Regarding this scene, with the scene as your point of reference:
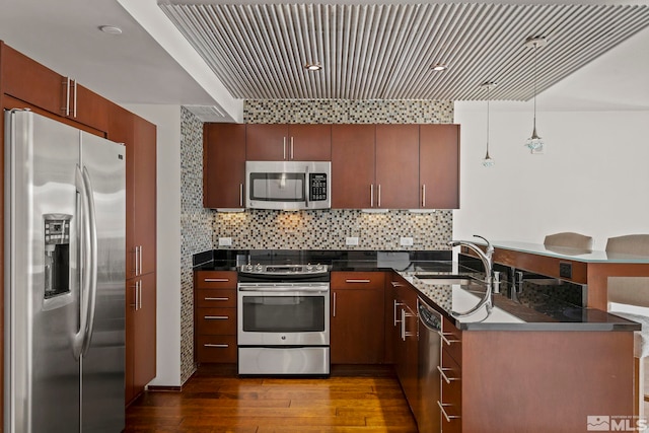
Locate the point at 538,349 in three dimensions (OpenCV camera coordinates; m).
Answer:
(0.85, 0.53, 1.96)

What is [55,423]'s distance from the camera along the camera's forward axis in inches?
85.6

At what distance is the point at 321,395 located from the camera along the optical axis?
3.75 m

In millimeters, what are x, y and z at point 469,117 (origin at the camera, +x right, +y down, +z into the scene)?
(1512, -1040, 5199)

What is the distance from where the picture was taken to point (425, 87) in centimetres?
425

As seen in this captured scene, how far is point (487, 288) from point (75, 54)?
272 cm

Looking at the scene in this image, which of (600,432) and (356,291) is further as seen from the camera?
(356,291)

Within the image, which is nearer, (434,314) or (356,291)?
(434,314)

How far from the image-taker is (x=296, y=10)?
2.67 meters

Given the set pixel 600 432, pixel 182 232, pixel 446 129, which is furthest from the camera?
pixel 446 129

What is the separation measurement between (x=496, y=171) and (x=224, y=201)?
281cm

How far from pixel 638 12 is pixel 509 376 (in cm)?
208

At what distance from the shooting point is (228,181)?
4.60 metres

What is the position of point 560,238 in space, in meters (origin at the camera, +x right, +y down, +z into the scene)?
(2.18, 0.21, 4.61)

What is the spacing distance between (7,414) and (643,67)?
4.62m

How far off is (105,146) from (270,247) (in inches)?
97.2

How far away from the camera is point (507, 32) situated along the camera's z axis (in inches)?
117

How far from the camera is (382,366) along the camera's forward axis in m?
4.39

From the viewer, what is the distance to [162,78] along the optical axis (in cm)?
316

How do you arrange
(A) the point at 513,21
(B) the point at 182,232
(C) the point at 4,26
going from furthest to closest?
(B) the point at 182,232 > (A) the point at 513,21 > (C) the point at 4,26

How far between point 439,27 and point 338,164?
1921 mm

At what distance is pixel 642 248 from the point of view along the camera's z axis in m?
3.82
